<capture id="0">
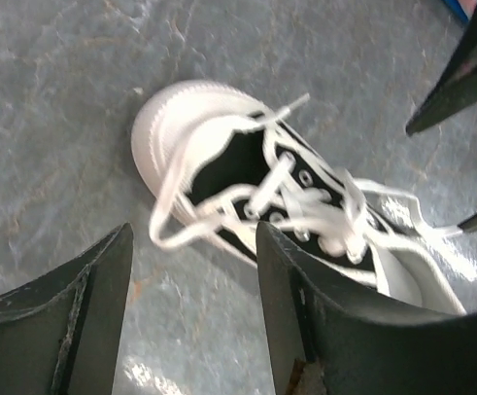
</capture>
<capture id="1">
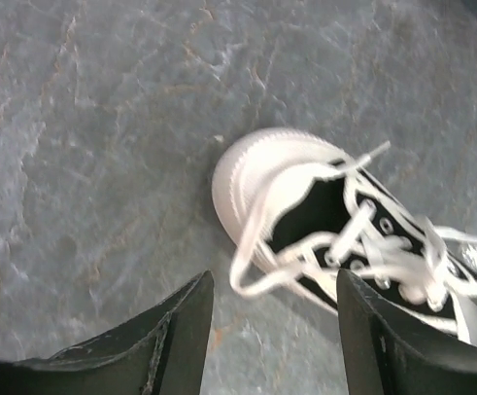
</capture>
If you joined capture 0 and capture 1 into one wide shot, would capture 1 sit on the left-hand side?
Yes.
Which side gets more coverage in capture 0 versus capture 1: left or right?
Right.
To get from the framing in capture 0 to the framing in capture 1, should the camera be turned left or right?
Left.
